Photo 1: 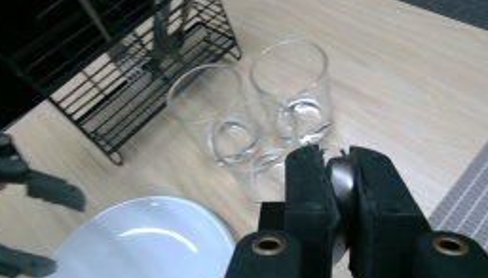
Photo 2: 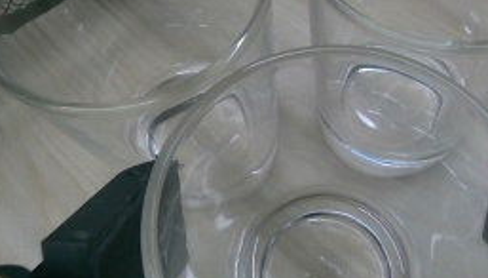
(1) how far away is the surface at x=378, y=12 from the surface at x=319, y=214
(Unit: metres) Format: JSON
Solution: {"result_m": 0.110}
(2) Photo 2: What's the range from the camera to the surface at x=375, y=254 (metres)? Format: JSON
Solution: {"result_m": 0.149}
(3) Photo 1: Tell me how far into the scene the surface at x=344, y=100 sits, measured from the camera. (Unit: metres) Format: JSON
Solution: {"result_m": 0.451}
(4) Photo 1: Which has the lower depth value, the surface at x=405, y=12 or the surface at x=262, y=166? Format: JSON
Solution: {"result": "surface at x=262, y=166"}
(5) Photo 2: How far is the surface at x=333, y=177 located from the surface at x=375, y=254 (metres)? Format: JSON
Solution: {"result_m": 0.034}
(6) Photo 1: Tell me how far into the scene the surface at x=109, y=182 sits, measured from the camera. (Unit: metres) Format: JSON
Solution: {"result_m": 0.483}
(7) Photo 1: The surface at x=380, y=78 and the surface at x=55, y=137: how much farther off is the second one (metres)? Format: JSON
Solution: {"result_m": 0.098}
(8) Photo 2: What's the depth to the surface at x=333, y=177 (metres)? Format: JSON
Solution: {"result_m": 0.166}
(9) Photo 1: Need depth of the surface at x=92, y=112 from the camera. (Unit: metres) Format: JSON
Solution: {"result_m": 0.546}
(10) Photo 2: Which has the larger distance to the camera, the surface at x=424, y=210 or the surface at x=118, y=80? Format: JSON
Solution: {"result": "surface at x=118, y=80"}
